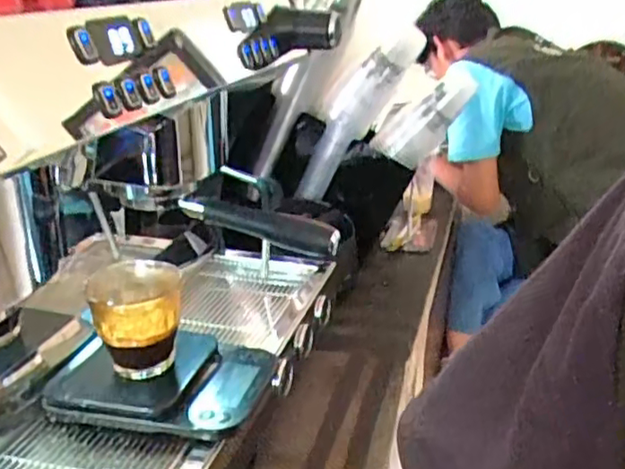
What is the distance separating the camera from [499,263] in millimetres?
1807

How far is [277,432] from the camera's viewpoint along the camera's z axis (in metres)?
0.716

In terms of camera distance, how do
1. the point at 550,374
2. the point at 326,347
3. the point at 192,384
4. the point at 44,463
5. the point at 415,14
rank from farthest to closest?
the point at 415,14 > the point at 326,347 > the point at 192,384 > the point at 44,463 > the point at 550,374

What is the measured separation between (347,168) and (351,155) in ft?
0.093

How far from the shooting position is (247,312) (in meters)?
0.845

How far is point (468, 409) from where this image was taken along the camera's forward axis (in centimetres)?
35.8

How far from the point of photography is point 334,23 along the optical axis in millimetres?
696

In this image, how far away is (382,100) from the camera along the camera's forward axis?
1121 mm

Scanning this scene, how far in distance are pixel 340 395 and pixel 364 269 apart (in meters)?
0.375

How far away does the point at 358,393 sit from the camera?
0.840 metres

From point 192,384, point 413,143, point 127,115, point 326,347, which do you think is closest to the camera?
point 127,115

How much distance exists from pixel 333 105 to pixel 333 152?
102 millimetres

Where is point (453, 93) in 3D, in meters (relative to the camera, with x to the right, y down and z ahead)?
(0.239, -0.239, 1.055)

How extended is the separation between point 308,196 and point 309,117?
0.149m

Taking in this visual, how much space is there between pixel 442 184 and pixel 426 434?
1.108m

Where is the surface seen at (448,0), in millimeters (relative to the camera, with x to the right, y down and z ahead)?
(355, -611, 1621)

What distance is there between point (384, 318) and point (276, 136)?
1.353ft

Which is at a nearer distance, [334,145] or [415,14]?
[334,145]

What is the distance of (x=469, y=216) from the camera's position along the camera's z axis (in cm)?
154.4

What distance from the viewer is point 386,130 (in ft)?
3.647

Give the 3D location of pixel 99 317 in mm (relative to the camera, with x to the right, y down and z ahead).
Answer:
(-186, 73, 578)

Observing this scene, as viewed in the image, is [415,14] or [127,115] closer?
[127,115]
